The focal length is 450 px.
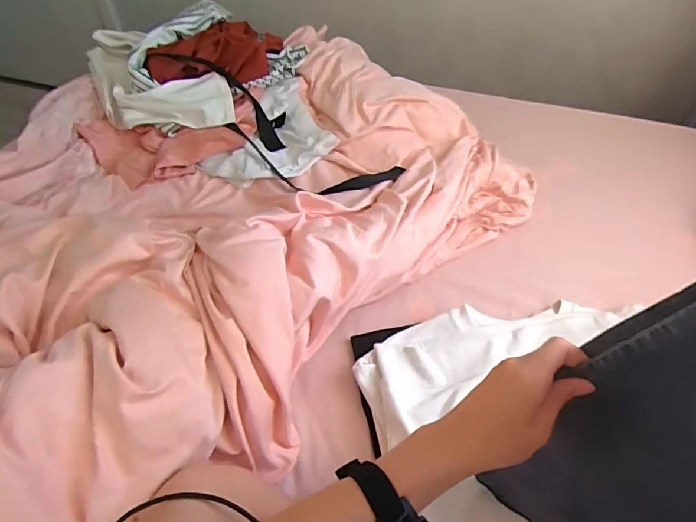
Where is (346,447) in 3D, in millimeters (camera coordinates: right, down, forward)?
(-2, 258, 618)

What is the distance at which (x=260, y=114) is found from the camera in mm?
978

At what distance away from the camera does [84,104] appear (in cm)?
96.0

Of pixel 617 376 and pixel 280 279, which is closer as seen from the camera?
pixel 617 376

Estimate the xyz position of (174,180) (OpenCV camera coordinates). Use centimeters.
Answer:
(-37.1, -17.1, 95.3)

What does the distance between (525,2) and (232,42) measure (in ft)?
3.091

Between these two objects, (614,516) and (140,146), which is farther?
(140,146)

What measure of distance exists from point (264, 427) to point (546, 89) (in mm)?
1431

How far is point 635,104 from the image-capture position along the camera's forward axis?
139.6cm

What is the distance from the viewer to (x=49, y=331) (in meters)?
0.580

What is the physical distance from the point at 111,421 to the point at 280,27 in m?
1.385

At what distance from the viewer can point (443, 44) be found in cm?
151.6

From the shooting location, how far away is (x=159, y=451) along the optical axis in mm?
482

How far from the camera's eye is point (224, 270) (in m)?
0.589

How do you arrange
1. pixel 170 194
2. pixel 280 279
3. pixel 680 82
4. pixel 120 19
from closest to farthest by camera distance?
pixel 280 279
pixel 170 194
pixel 680 82
pixel 120 19

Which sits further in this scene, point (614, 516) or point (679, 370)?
point (614, 516)

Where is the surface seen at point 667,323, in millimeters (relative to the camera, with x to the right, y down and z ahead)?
(205, 40, 286)

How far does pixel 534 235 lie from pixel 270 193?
0.545 meters

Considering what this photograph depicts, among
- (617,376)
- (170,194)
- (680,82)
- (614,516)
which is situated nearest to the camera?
(617,376)

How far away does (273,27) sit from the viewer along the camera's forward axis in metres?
1.468

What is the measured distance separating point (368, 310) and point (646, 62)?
1.233 metres

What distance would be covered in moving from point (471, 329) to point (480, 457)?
35.4 cm

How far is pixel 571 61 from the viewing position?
55.59 inches
